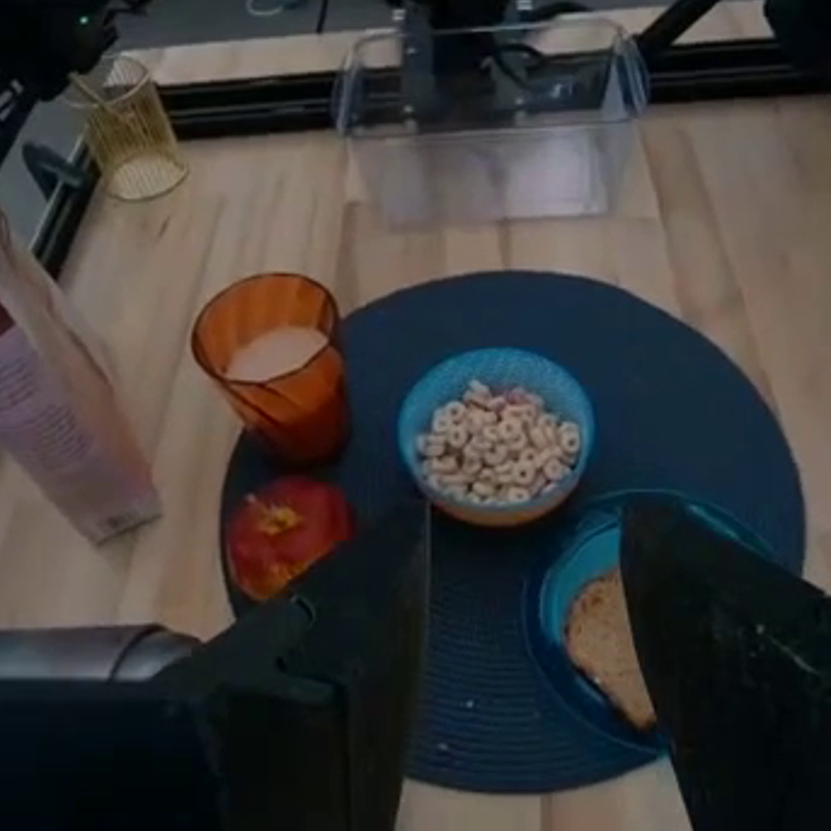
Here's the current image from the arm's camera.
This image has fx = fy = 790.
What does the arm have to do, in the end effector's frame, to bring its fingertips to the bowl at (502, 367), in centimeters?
Right 1.2 centimeters; down 10.2 centimeters; forward 40.6 centimeters
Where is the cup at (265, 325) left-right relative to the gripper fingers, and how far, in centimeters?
Left 14.5 centimeters
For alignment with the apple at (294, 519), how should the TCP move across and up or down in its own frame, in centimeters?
Left 10.6 centimeters; down 15.1 centimeters
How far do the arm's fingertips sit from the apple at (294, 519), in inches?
13.3 inches
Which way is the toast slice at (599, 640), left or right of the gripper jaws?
Right
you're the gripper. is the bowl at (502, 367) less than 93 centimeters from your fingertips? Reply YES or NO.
YES
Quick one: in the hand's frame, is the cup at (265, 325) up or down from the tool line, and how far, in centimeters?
Down 7.4 centimeters
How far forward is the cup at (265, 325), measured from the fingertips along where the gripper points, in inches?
16.0 inches
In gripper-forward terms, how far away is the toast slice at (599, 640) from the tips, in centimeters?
28.1 centimeters
